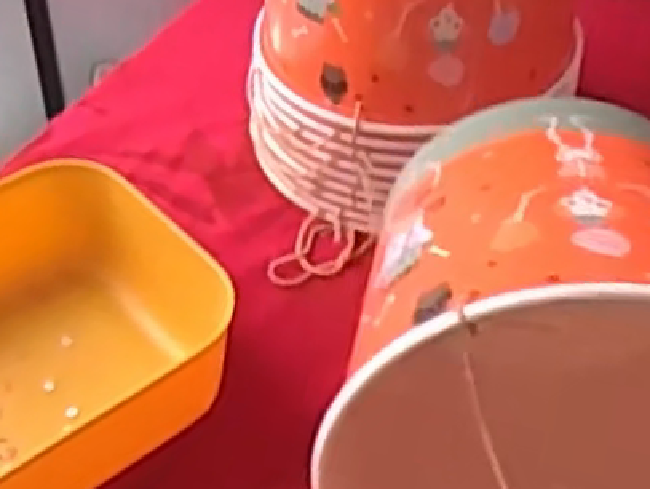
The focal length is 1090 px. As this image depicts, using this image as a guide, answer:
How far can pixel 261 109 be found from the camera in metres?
0.556

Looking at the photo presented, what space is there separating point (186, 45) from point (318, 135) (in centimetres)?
19.1

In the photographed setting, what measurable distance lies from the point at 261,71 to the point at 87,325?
15.6 cm

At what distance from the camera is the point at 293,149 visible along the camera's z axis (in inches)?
21.17

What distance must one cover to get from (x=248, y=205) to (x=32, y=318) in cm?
13.0

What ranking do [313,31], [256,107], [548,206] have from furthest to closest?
[256,107] > [313,31] > [548,206]

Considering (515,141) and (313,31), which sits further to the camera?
(313,31)

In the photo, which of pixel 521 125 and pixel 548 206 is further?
pixel 521 125

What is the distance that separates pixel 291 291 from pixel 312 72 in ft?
0.337

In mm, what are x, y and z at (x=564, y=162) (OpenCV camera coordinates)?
(79, -28, 368)

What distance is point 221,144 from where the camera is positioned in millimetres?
602

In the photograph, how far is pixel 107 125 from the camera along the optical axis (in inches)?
24.46

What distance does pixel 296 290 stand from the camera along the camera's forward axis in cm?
51.4

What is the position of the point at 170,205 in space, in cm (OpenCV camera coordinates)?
(-8.1, -2.0, 56.2)

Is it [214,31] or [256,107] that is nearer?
[256,107]

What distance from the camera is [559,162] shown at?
369mm

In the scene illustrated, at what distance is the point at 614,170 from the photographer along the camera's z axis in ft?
1.199

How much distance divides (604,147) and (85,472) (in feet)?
0.737

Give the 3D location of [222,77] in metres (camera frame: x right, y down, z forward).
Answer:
(-0.062, -0.101, 0.650)

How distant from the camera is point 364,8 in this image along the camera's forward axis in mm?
468

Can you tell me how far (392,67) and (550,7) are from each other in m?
0.081

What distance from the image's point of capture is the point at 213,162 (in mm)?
588

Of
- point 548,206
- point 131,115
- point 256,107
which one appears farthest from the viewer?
point 131,115
